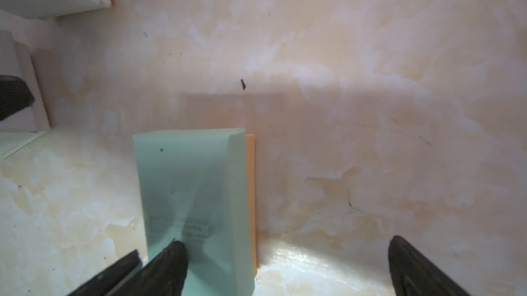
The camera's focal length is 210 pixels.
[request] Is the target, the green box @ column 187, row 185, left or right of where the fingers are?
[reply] left
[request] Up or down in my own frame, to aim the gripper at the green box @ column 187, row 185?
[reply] up
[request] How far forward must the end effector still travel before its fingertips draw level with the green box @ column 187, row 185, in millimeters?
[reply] about 8 millimeters
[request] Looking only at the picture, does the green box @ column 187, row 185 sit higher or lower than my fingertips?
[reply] higher
